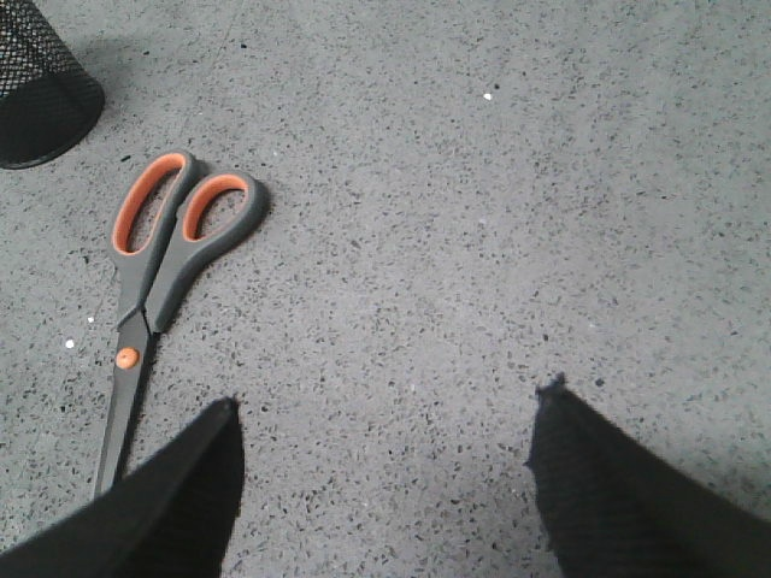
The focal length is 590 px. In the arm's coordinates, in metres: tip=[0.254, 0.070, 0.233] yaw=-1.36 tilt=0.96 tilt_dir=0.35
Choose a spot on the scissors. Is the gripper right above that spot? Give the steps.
Scissors: at (159, 271)
Spot straight below the gripper: (462, 540)
Offset right in the image ~ -0.134 m
Offset up in the image ~ 0.128 m
Image right, in the arm's axes = (cos(yaw), sin(yaw)) = (cos(-1.36), sin(-1.36)) = (0.209, -0.978)
Image up, in the arm's axes = (-sin(yaw), cos(yaw)) = (0.978, 0.209)
Move = offset right * image right + offset up * image up = -0.134 * (0.209, -0.978) + 0.128 * (0.978, 0.209) = (0.097, 0.158) m
Target = tip + move = (0.254, 0.070) + (0.097, 0.158) = (0.351, 0.228) m
Length of the move = sqrt(0.097**2 + 0.158**2) = 0.185 m
Lined up (within 0.02 m)? 0.185 >= 0.02, so no
